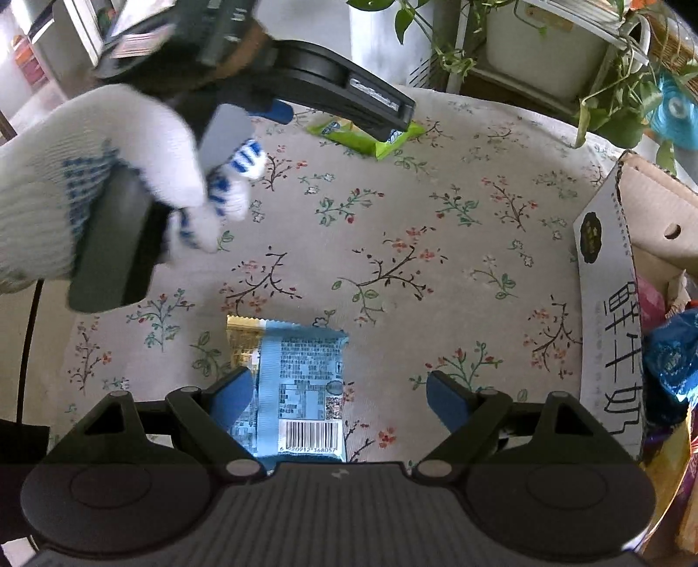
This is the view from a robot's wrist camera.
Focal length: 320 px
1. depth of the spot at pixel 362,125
0.167 meters
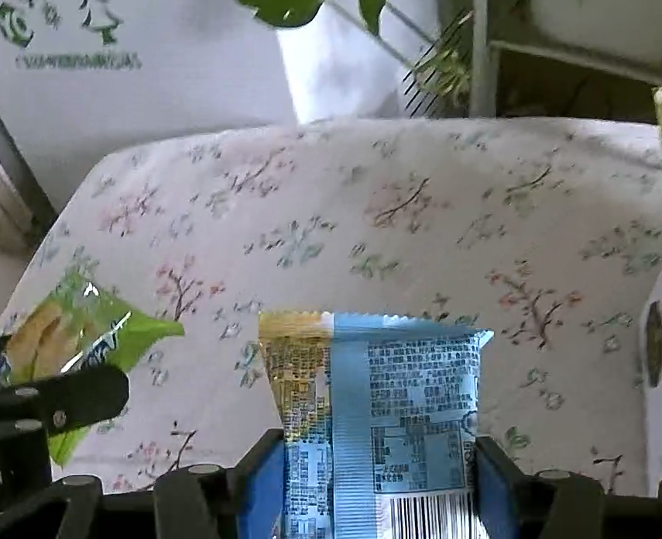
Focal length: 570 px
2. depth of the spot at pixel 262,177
0.402 meters
